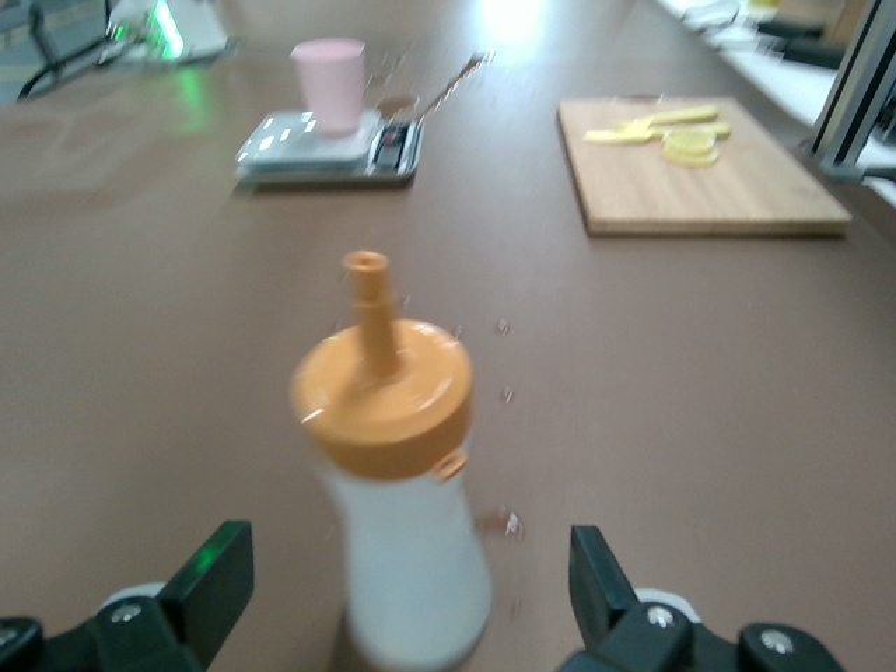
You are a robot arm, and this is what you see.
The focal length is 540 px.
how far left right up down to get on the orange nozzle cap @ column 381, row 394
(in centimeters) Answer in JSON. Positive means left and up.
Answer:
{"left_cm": 0.9, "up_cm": 4.5}
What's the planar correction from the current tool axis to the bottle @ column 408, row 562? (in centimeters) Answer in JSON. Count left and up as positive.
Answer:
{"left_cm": 0.4, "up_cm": -2.2}
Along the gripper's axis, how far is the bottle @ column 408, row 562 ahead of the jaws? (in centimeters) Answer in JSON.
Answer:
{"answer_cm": 2.4}
